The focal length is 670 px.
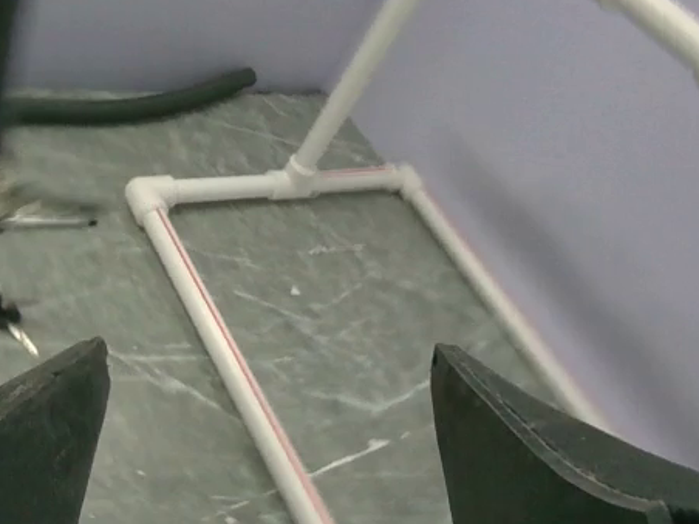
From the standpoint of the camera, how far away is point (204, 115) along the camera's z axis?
82.6 cm

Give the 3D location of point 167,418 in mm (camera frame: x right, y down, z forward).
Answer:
(-146, 125, 524)

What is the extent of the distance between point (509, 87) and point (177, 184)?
1.352 feet

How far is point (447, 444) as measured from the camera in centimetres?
13.4

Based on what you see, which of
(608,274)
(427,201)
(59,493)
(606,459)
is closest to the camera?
(606,459)

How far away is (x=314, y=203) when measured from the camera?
81.5 centimetres

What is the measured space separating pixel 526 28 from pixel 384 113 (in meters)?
0.23

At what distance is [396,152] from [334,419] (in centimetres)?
45.9

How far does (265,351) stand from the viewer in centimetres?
62.0

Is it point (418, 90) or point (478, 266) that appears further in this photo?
point (418, 90)

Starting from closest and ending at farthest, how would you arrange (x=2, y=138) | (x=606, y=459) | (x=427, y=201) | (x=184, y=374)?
(x=606, y=459), (x=2, y=138), (x=184, y=374), (x=427, y=201)

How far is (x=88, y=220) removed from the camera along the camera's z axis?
24.44 inches

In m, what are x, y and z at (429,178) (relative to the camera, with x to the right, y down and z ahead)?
(0.105, -0.112, 0.915)

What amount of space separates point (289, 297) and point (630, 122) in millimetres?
394

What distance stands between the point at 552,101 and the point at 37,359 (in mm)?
603

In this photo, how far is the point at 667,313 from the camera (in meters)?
0.71

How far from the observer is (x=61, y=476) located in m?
0.12

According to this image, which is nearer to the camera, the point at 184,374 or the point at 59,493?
the point at 59,493

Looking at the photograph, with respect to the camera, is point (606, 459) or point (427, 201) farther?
point (427, 201)

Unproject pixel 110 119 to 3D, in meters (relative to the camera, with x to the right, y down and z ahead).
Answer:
(-0.264, -0.157, 0.723)

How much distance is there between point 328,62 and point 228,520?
684 millimetres

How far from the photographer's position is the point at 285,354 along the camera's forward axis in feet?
2.07

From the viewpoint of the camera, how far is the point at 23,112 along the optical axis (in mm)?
658
